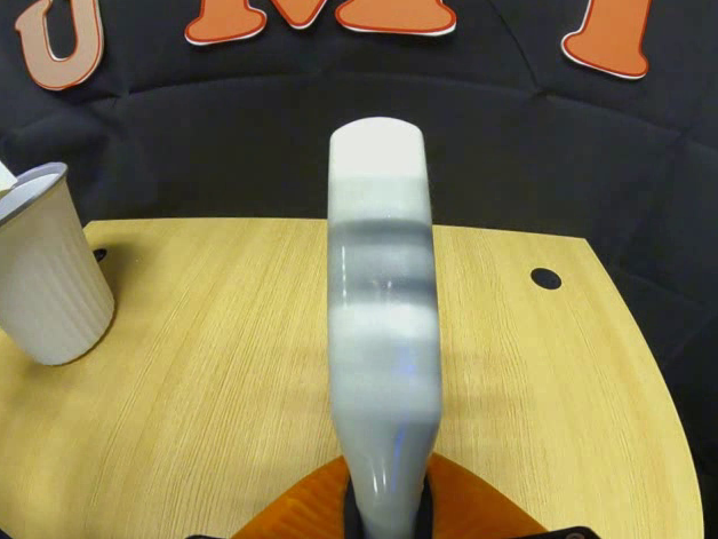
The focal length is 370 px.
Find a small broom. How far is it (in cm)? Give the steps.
Position in the image: (381, 295)
Opposite edges: (331, 403), (442, 398)
Apparent size = sqrt((442 - 331)**2 + (403 - 398)**2) = 111 px
True size ~ 3.5 cm
Depth = focal length * true size / apparent size = 370 * 3.5 / 111 = 11.7 cm
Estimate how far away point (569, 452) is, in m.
0.313
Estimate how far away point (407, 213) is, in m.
0.119
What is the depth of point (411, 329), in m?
0.111
